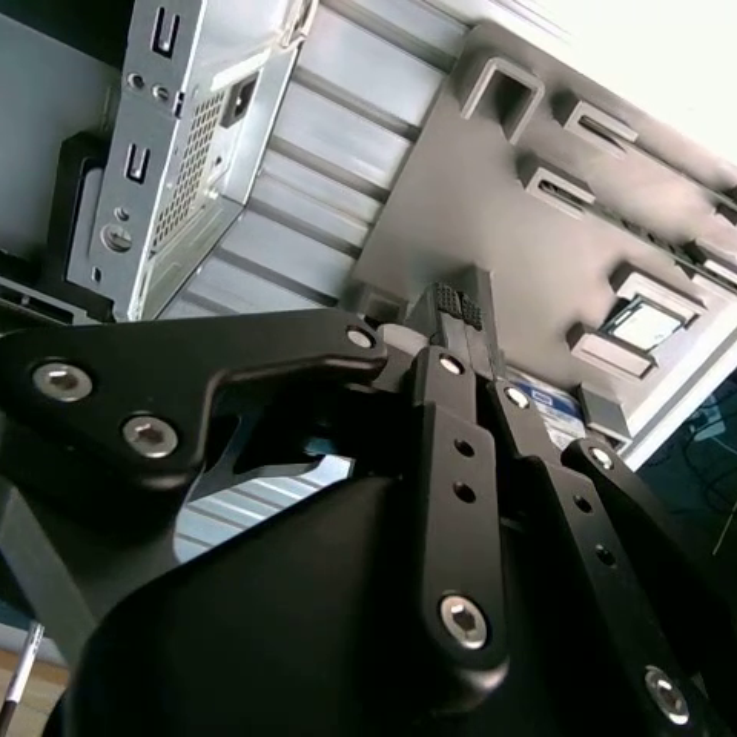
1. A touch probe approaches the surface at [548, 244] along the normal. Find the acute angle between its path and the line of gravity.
1°
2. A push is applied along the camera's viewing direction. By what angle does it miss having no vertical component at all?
55°
